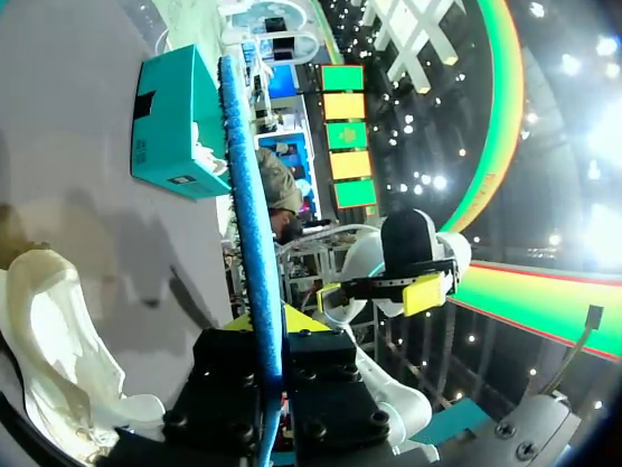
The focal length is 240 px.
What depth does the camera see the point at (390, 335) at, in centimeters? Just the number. 724.4
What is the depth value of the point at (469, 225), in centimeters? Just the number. 463.2
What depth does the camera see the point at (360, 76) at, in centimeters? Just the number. 655.7
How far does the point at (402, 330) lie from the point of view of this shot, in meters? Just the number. 6.829
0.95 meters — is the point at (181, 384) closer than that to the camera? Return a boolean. True
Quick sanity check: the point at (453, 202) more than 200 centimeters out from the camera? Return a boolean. True
